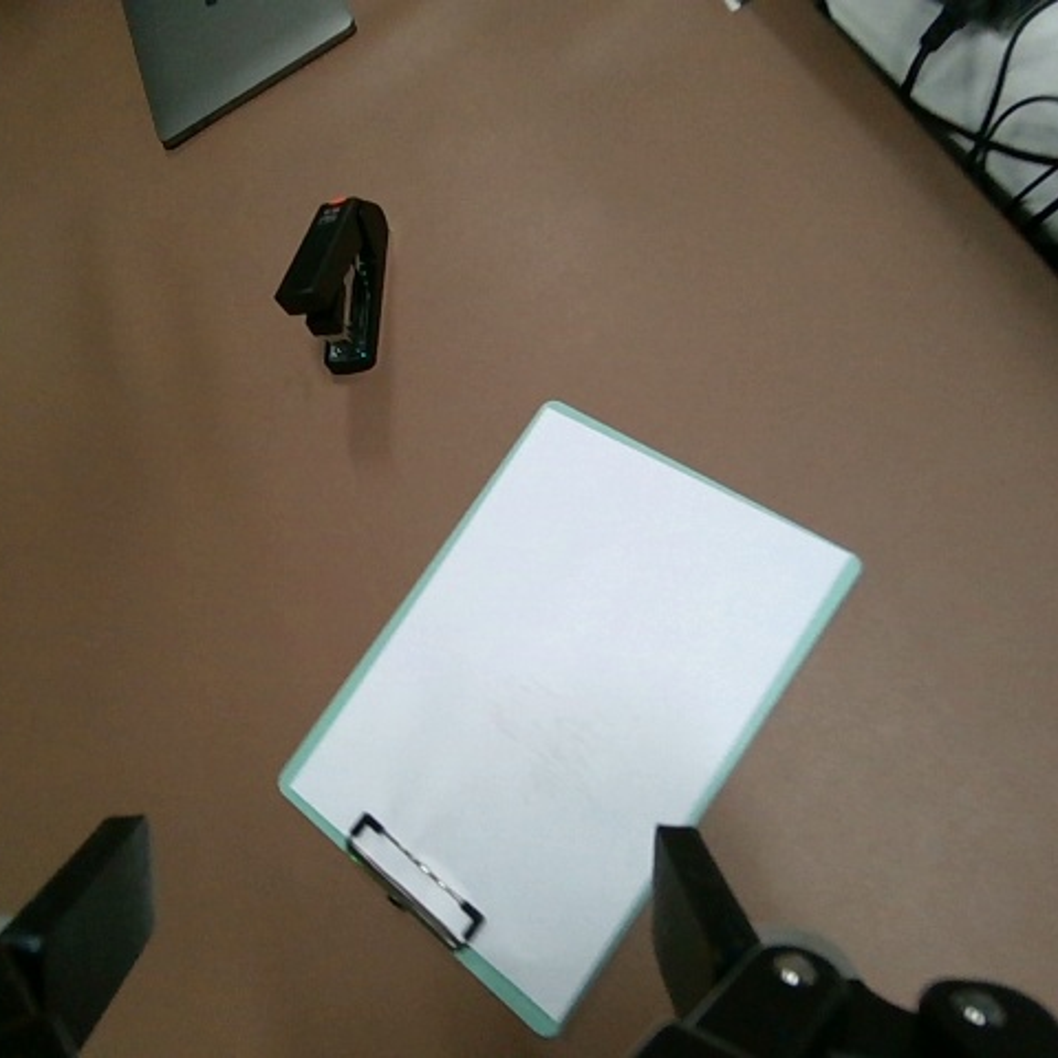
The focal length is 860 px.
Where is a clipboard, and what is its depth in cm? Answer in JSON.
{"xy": [583, 706], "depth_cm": 49.5}
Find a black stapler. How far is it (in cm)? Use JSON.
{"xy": [340, 285], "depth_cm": 60.9}
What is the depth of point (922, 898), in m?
0.410
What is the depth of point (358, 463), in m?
0.609
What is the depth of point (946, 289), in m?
0.509
